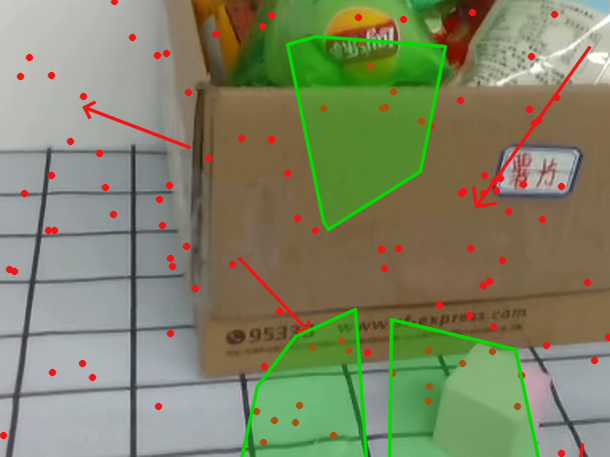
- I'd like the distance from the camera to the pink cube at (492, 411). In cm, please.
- roughly 39.6cm
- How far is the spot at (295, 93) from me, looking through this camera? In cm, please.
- roughly 36.2cm
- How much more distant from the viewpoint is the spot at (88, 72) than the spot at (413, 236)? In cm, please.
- roughly 16.7cm
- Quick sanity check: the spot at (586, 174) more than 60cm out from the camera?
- nope
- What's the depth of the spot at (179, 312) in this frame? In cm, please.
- roughly 48.7cm
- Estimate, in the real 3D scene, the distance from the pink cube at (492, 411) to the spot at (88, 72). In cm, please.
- roughly 32.3cm
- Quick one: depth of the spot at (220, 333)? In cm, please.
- roughly 43.1cm
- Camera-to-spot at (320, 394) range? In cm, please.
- roughly 44.6cm
